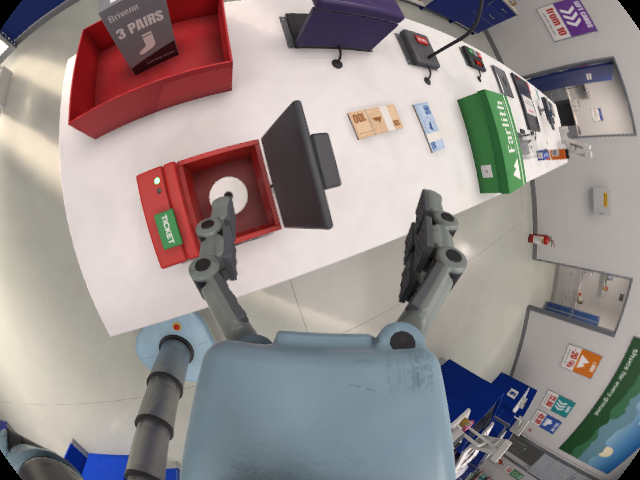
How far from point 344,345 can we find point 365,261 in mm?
1534

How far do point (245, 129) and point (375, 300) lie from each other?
4.966ft

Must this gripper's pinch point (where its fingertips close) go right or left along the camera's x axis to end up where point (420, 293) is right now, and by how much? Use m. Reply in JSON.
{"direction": "right", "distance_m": 0.031}

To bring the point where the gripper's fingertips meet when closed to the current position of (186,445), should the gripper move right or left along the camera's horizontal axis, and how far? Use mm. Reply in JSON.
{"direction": "left", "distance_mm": 34}

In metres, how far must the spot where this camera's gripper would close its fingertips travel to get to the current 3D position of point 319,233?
0.308

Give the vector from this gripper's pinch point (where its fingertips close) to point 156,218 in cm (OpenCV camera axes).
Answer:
(-22.1, -1.0, 10.9)

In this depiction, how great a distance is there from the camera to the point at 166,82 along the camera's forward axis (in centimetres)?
24.1

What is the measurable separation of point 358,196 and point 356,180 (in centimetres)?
3.4

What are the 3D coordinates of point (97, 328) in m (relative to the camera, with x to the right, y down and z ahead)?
(-1.478, 0.588, 0.937)

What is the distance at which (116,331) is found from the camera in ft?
1.046

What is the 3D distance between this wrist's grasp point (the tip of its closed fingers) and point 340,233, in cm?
32.6

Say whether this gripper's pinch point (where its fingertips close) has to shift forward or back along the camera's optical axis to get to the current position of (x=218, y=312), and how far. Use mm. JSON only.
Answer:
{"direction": "back", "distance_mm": 64}

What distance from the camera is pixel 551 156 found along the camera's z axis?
3.015 feet

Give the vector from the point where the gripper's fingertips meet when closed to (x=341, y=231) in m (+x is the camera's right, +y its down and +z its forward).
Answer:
(0.041, 0.001, 0.324)

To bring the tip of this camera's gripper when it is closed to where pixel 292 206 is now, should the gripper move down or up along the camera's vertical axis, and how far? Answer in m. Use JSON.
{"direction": "up", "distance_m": 0.023}

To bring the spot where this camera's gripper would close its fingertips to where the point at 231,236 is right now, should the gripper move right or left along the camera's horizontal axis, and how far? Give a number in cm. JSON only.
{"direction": "left", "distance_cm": 5.0}

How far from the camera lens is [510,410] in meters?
2.280

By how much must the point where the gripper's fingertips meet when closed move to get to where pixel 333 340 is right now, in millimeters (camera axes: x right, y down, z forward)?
(1, 46, -84)

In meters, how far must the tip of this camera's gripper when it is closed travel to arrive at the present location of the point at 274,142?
0.172

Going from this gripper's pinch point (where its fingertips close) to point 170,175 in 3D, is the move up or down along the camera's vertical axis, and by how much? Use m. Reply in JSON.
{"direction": "up", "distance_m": 0.069}
